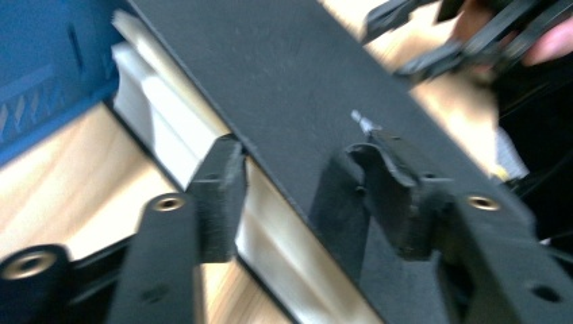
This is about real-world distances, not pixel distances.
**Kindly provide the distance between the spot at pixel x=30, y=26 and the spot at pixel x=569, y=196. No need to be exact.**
20 in

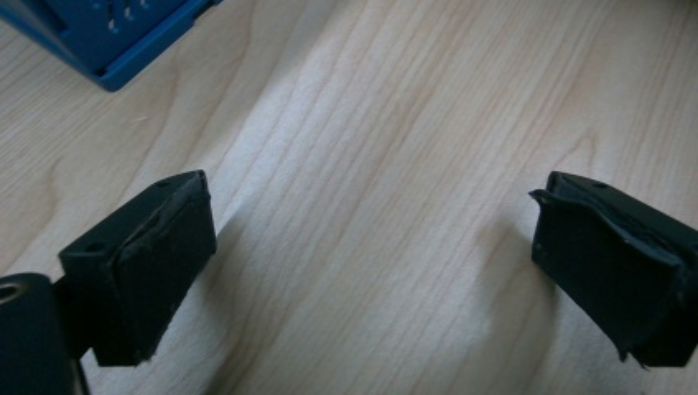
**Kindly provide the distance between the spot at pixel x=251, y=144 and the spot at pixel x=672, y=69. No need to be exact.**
6 in

